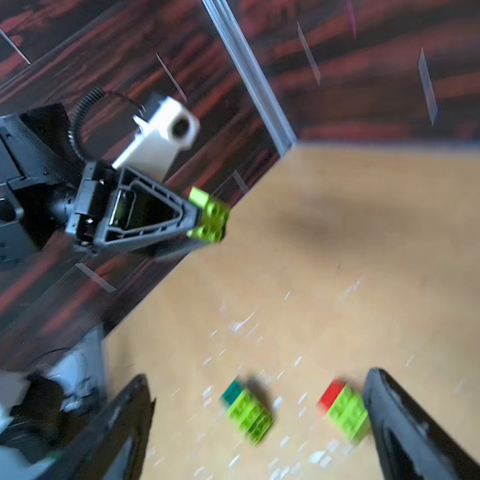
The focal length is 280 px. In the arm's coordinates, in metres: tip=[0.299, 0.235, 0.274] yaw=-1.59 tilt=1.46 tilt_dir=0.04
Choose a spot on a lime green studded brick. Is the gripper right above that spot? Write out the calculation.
Lime green studded brick: pixel (246, 412)
Spot straight below the gripper: below the picture
Error right in the picture ≈ -0.134 m
Error up in the picture ≈ 0.117 m
Picture right, in the arm's axes = (cos(yaw), sin(yaw)) = (cos(-1.59), sin(-1.59)) = (-0.019, -1.000)
Picture up, in the arm's axes = (-sin(yaw), cos(yaw)) = (1.000, -0.019)
Move = error right × picture right + error up × picture up = -0.134 × (-0.019, -1.000) + 0.117 × (1.000, -0.019) = (0.120, 0.132) m
New position = tip + move = (0.299, 0.235) + (0.120, 0.132) = (0.419, 0.367) m
Distance to move = √(0.120² + 0.132²) = 0.178 m
Lined up (within 0.02 m)? 0.178 ≥ 0.02, so no
